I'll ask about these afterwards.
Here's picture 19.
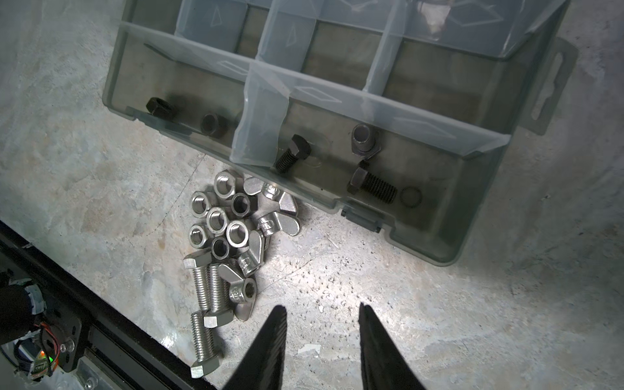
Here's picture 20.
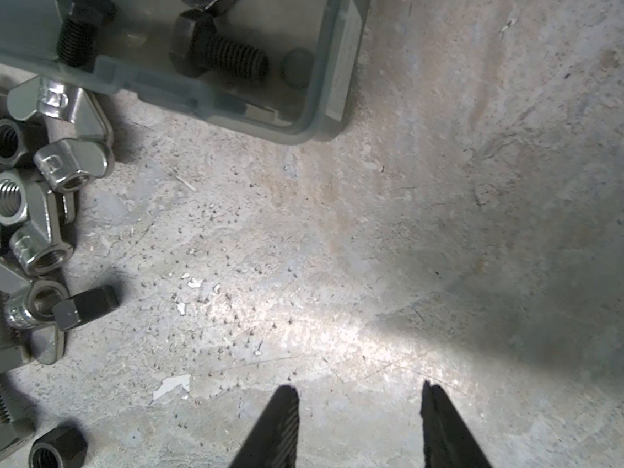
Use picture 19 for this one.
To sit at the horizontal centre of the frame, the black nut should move right.
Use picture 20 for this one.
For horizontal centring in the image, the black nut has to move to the right.
